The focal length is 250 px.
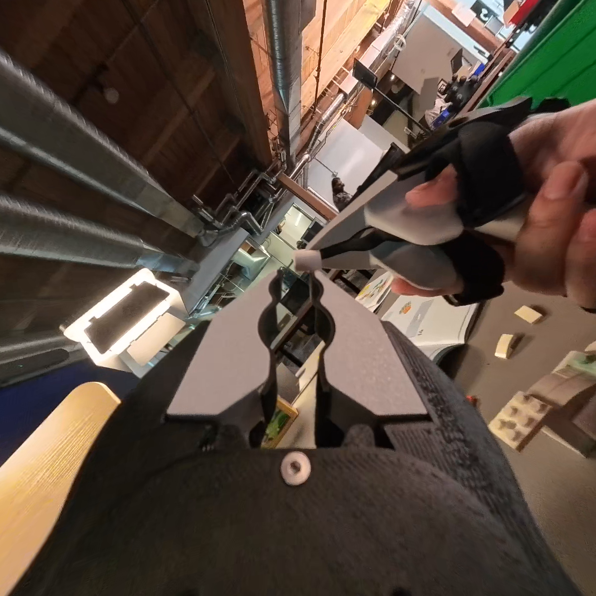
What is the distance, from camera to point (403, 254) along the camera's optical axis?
0.485 ft

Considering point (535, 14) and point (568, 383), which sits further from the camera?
point (535, 14)

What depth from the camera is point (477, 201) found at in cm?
11.2

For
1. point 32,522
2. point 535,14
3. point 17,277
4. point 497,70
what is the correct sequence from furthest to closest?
1. point 535,14
2. point 17,277
3. point 497,70
4. point 32,522

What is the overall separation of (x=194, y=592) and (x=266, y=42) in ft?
13.724

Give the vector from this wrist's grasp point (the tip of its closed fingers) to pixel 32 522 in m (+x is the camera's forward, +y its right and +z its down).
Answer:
(0.282, -0.461, 0.406)

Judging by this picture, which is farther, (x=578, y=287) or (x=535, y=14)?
(x=535, y=14)

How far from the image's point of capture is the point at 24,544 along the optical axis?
1.394ft

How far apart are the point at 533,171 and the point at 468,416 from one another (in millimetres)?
119

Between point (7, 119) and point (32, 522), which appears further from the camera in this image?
point (7, 119)

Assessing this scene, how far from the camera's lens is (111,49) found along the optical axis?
219.7 cm

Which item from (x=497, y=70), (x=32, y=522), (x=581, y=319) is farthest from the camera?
(x=497, y=70)

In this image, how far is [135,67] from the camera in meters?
2.437

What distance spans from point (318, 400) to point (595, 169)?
40.3 cm

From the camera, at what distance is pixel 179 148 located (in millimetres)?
3546

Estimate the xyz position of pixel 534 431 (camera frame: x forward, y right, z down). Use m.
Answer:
(0.107, 0.101, 0.057)

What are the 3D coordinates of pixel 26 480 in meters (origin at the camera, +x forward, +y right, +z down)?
(0.458, -0.496, 0.333)

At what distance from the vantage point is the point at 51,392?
62.13 inches

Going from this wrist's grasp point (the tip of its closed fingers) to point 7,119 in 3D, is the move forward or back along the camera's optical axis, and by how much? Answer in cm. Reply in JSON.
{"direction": "forward", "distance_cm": 132.3}

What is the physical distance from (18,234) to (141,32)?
6.962ft

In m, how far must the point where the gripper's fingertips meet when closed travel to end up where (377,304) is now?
0.358

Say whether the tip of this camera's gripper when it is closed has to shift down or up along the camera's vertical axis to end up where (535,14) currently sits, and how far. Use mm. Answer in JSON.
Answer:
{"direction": "up", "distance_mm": 3219}

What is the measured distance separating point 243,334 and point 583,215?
14.0 cm

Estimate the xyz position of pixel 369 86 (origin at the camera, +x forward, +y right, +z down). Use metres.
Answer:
(2.749, 0.787, -2.329)

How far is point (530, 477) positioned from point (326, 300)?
0.423 ft

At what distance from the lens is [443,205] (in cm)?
12.3

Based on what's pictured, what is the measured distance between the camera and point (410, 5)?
16.099ft
